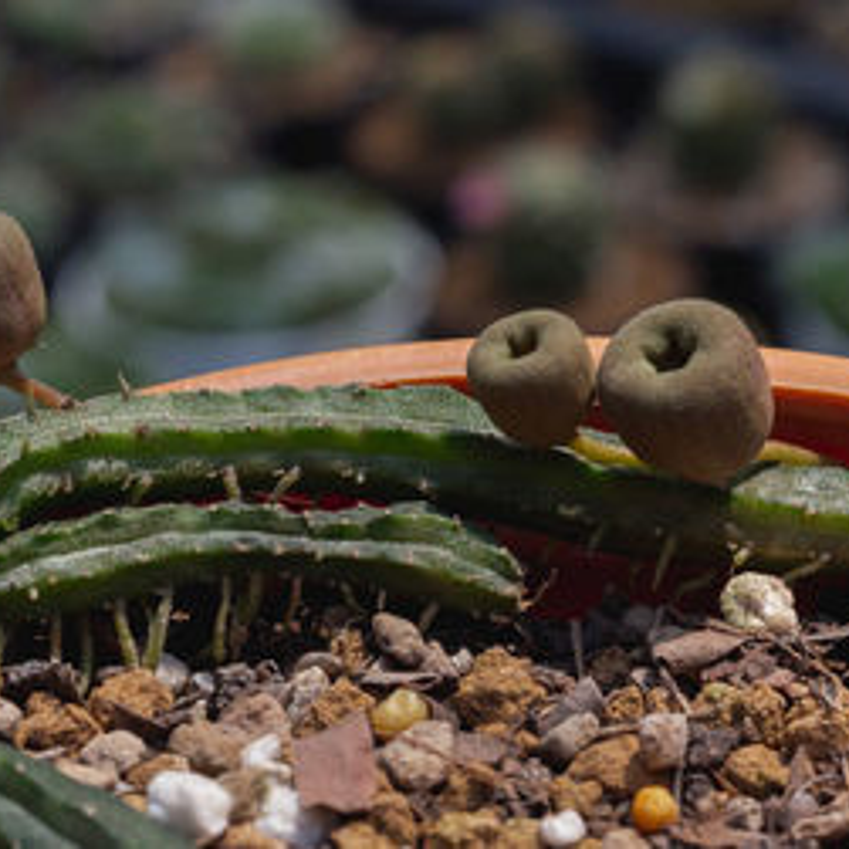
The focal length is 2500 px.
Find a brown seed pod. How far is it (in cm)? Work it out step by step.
Location: (688, 390)
Edge pixels: (637, 316), (739, 468)
Apparent span = sqrt((739 - 637)^2 + (468 - 316)^2) = 183 px
Actual span: about 1.2 cm
Distance = focal length * actual span / apparent span = 2500 * 1.2 / 183 = 16.4 cm
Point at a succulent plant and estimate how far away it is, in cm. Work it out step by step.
Location: (251, 255)
Edge pixels: (96, 272), (414, 235)
Apparent span = sqrt((414 - 96)^2 + (272 - 235)^2) = 320 px
Actual span: about 5.1 cm
Distance = focal length * actual span / apparent span = 2500 * 5.1 / 320 = 39.8 cm
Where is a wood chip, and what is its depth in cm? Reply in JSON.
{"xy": [336, 766], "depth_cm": 15.7}
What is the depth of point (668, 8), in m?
0.448
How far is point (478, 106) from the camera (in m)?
0.431
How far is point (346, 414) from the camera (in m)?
0.170
